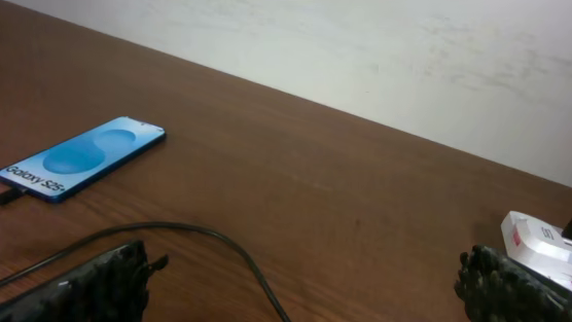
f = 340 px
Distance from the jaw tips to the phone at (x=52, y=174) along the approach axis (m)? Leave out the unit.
0.210
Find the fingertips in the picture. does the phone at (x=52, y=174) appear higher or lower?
higher
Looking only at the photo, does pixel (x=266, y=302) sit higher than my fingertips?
no
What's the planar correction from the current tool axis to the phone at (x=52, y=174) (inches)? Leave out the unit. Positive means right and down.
-10.1, 3.9
